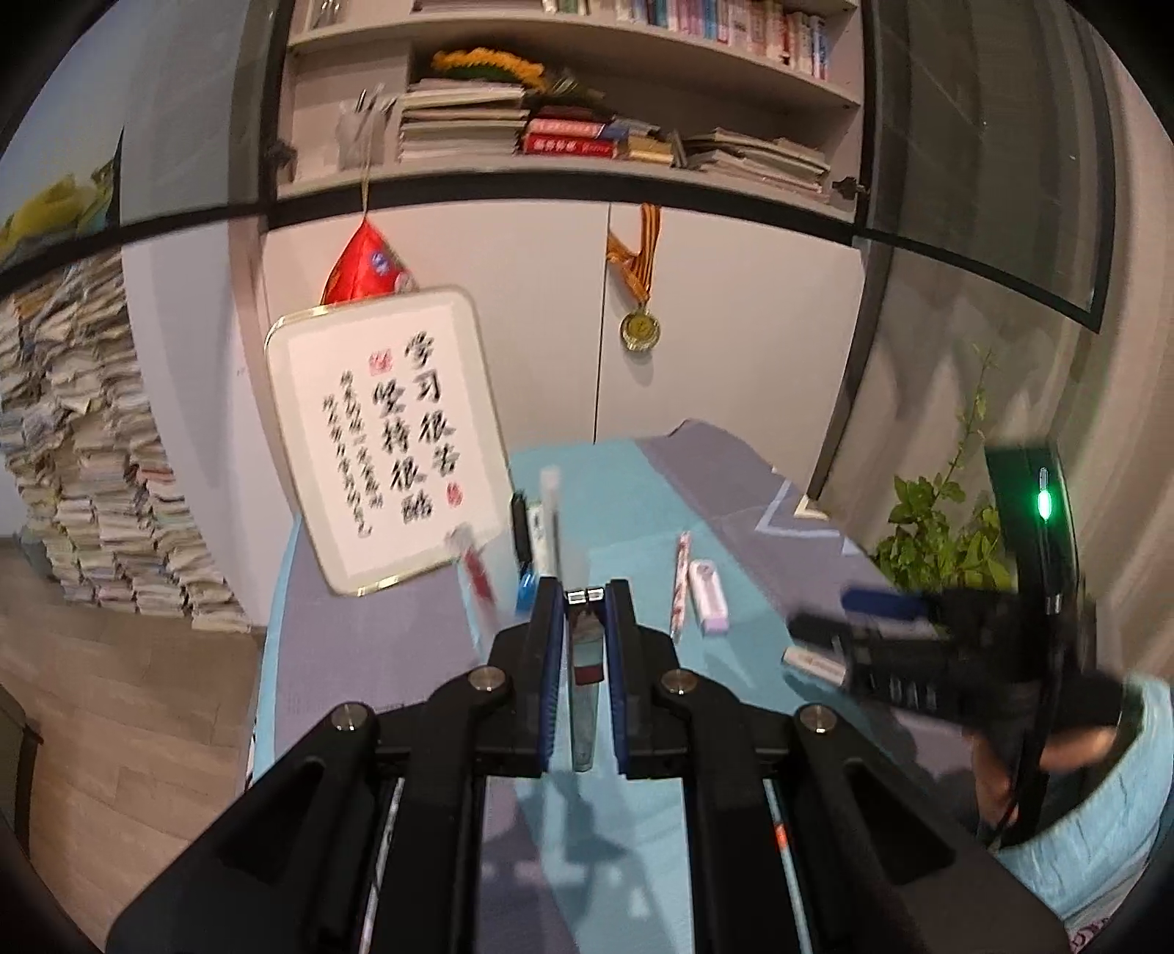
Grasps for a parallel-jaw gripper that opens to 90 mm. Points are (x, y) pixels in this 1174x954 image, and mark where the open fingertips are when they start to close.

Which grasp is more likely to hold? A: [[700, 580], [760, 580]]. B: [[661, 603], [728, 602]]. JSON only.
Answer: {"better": "B", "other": "finger_hits_object"}

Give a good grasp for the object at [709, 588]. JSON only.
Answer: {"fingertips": [[661, 580], [725, 580]]}

